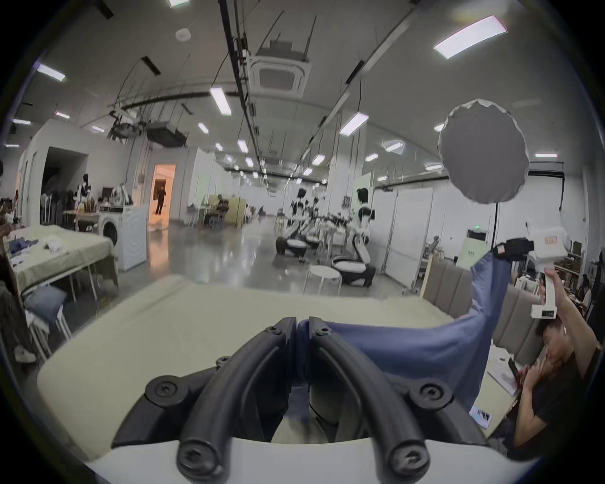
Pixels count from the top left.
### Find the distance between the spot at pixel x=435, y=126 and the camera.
Around 448 centimetres.

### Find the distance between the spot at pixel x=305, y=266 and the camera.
Around 357 centimetres.

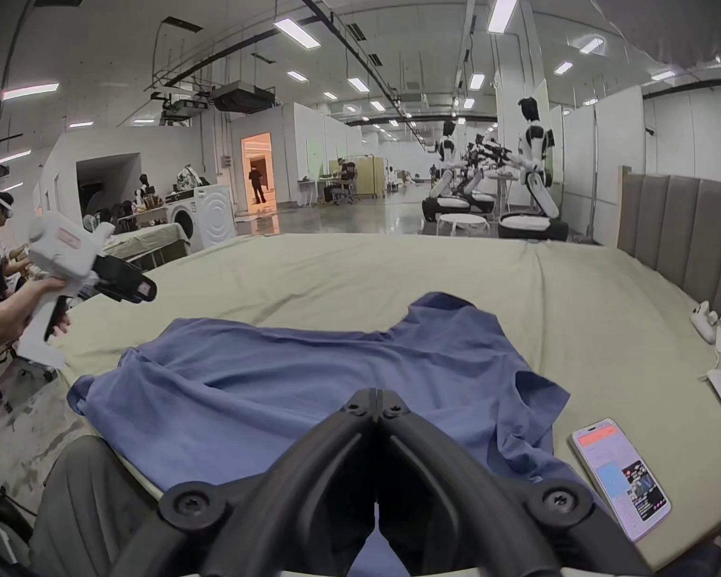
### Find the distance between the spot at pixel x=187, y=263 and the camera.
Around 96 centimetres.

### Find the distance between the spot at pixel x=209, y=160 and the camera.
Around 657 centimetres.

